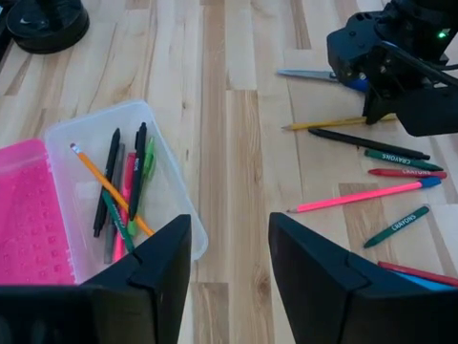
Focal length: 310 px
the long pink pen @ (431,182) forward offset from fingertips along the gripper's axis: 23.5 cm
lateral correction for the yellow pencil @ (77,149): left
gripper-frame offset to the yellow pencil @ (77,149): 16.5 cm to the left, 4.4 cm down, 26.8 cm forward
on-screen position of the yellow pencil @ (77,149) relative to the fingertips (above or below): above
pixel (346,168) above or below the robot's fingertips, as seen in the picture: above
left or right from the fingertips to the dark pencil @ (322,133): right
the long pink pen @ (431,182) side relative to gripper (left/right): right
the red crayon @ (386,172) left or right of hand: right
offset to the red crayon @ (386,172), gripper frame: 20.7 cm to the right, 6.6 cm down, 24.8 cm forward
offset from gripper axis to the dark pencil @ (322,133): 14.1 cm to the right, 2.9 cm down
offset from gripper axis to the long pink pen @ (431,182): 25.3 cm to the right, 7.3 cm down
